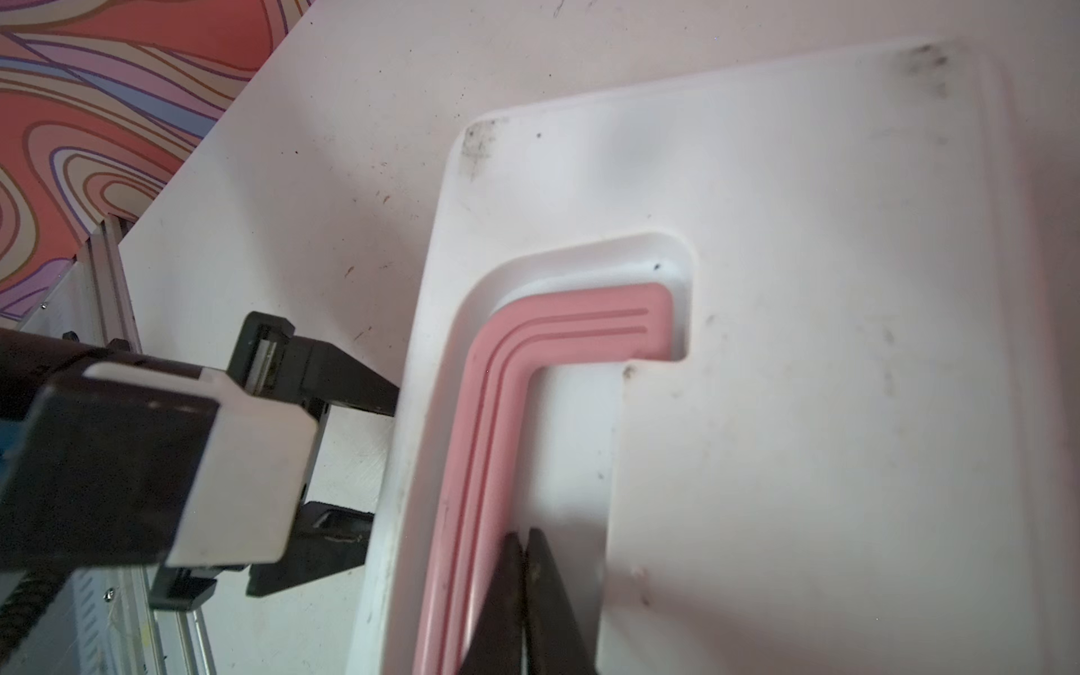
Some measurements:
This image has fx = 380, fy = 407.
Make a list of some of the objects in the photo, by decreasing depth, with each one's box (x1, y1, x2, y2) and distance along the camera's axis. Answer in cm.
1. pink plastic handle: [414, 284, 673, 675], 10.3 cm
2. white plastic box: [350, 40, 1080, 675], 7.3 cm

